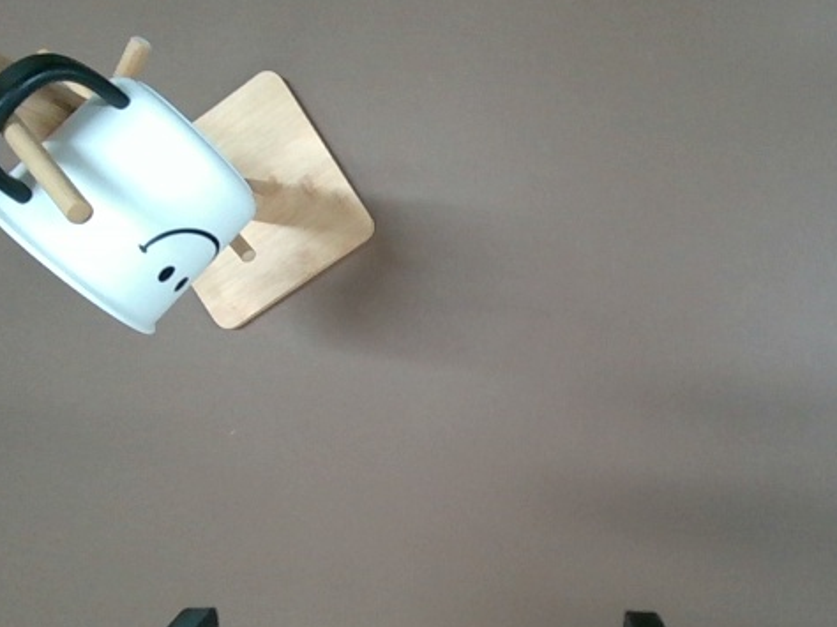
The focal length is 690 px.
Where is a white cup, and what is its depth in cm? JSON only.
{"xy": [170, 203], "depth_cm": 30.4}
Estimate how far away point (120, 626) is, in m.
0.629
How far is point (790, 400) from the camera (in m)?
0.562
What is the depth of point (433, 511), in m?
0.594
